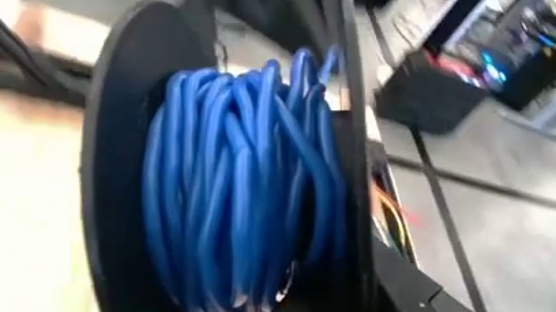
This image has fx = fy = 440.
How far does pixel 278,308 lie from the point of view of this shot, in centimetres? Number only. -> 6.4
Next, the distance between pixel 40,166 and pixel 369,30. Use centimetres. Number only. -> 279.2
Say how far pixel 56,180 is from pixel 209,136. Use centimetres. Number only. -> 49.6
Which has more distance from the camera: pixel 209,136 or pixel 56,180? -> pixel 56,180
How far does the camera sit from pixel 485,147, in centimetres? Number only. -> 265.3
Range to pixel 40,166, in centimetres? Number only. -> 53.2
